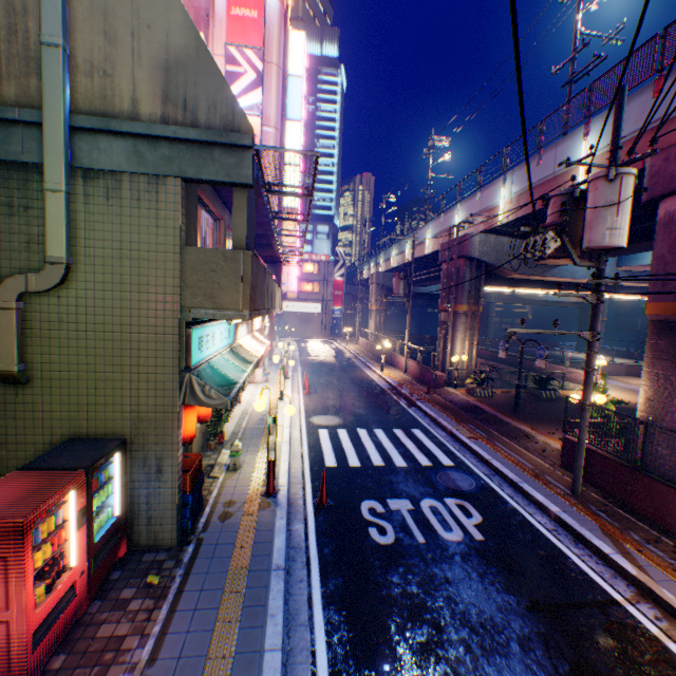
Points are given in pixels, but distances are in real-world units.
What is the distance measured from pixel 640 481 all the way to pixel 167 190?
1173 centimetres

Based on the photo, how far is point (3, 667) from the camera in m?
3.72

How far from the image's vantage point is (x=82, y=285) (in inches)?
221

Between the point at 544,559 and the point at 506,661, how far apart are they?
2.67m

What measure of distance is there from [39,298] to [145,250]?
1.85 m

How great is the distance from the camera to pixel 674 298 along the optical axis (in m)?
8.80

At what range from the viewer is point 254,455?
10.1 metres

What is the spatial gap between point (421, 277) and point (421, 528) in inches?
1265

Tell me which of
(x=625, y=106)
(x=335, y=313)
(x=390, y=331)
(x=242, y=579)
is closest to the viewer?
(x=242, y=579)

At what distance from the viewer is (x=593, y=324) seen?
8.39 metres

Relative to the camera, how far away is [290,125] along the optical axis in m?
27.6

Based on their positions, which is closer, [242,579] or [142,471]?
[242,579]

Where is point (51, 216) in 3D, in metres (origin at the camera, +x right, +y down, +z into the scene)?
(-4.45, -1.89, 5.24)

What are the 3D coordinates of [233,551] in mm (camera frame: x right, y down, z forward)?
(-1884, 3874, 6121)

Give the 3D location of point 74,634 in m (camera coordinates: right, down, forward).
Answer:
(-3.51, 3.95, 4.51)

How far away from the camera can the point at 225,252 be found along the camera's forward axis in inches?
232

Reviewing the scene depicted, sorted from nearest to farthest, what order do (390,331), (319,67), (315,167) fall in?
(315,167)
(390,331)
(319,67)

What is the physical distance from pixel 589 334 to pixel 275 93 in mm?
27608

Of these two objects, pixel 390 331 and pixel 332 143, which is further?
pixel 332 143

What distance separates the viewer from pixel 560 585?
236 inches

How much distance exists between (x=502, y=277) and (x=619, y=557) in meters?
17.7

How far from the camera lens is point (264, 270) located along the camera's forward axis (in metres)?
8.49

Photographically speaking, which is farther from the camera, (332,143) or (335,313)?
(332,143)
